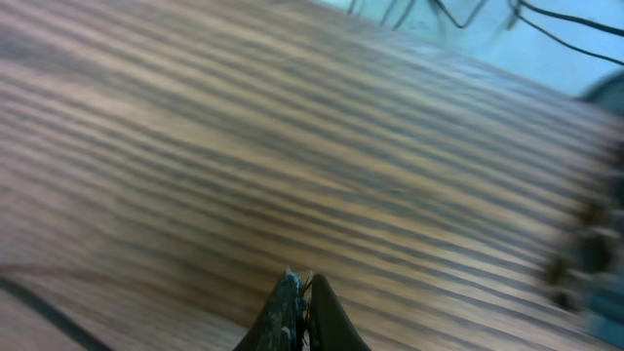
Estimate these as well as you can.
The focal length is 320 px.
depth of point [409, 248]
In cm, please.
About 10.9 cm from the camera.
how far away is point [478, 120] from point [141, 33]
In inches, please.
Around 4.8 in.
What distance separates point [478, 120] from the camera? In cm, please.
It's about 10.4 cm away.
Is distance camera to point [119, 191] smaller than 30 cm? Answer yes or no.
Yes
